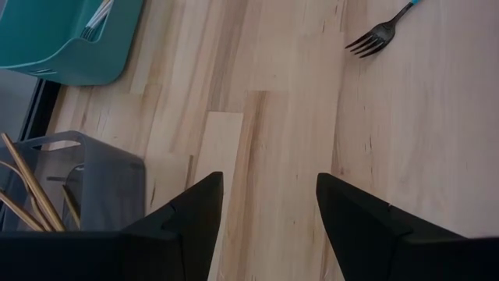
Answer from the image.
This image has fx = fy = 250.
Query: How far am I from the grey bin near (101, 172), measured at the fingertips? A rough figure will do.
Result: 7 inches
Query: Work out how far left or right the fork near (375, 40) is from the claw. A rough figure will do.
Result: right: 4 inches
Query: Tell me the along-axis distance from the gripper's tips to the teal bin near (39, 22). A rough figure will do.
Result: 11 inches
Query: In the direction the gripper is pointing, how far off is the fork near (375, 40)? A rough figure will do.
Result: 6 inches
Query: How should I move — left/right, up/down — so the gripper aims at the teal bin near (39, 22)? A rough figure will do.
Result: left: 12 inches and up: 4 inches
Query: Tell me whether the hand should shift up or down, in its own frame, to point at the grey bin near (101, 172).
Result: down
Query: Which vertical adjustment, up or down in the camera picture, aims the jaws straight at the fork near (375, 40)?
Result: up
